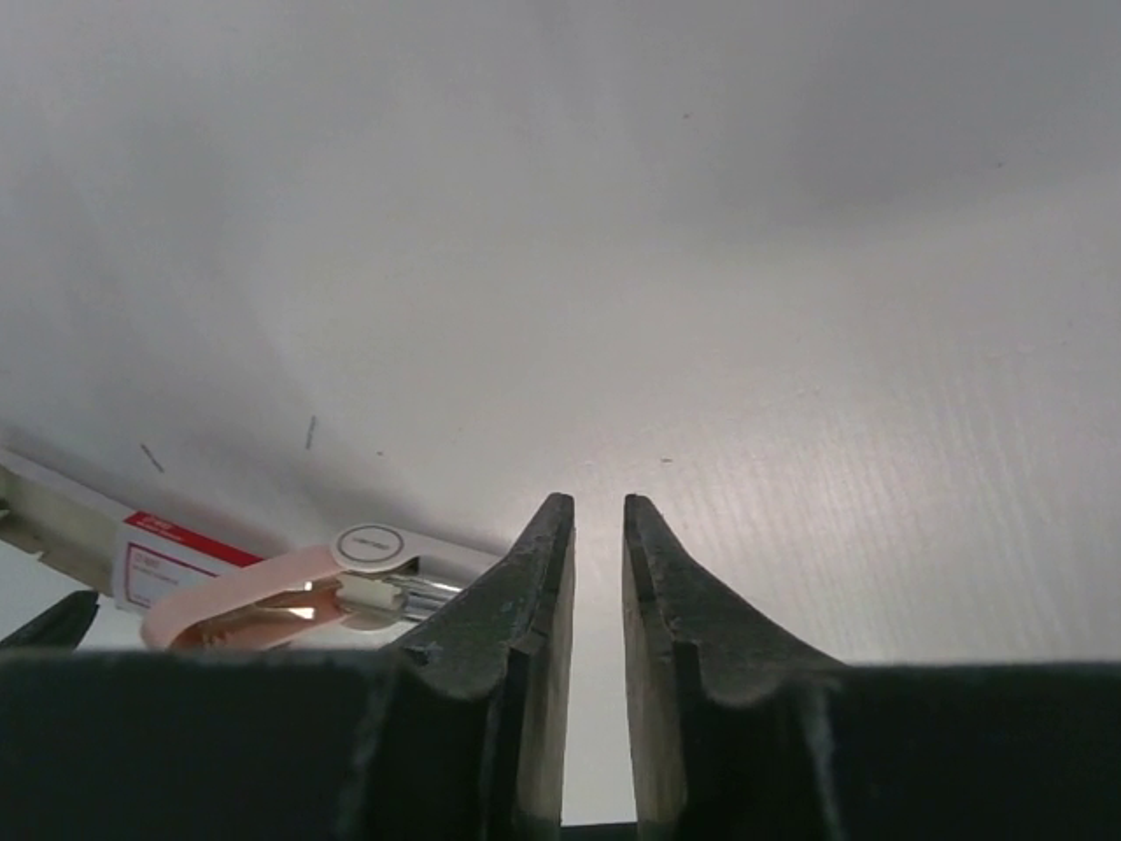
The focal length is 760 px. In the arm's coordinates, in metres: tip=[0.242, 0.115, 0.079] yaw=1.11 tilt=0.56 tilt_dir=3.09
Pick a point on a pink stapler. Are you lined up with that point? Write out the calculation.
Pink stapler: at (365, 582)
Spot straight below the gripper: (659, 386)
Error right in the image ~ -0.091 m
Error up in the image ~ -0.067 m
Image right, in the arm's axes = (cos(yaw), sin(yaw)) = (cos(1.11), sin(1.11)) = (0.445, 0.896)
Image up, in the arm's axes = (-sin(yaw), cos(yaw)) = (-0.896, 0.445)
Move = error right * image right + error up * image up = -0.091 * (0.445, 0.896) + (-0.067) * (-0.896, 0.445) = (0.020, -0.111) m
Target = tip + move = (0.242, 0.115) + (0.020, -0.111) = (0.262, 0.004) m
Length of the move = sqrt(0.020**2 + (-0.111)**2) = 0.113 m
Lined up (within 0.02 m)? 0.113 >= 0.02, so no
